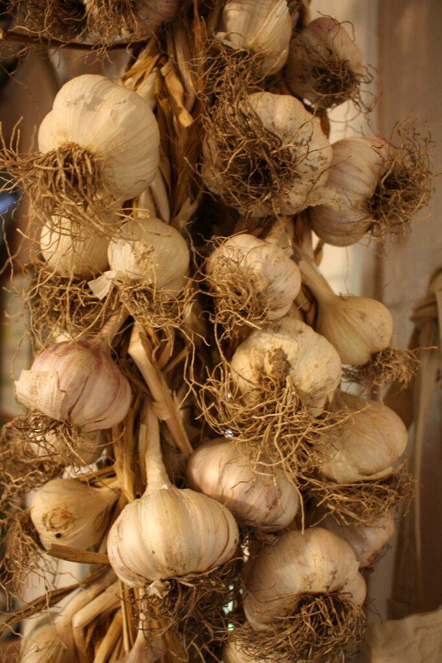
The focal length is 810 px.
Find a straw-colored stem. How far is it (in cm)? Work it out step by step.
Position in the image: (158, 389)
Edge pixels: (134, 325), (188, 456)
Apparent size = √((188 - 134)² + (456 - 325)²) = 142 px
True size ≈ 6.2 cm
Depth = focal length · true size / apparent size = 810 · 6.2 / 142 = 35.4 cm
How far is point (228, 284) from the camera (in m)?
0.336
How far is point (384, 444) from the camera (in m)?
0.373
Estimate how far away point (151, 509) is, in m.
0.323
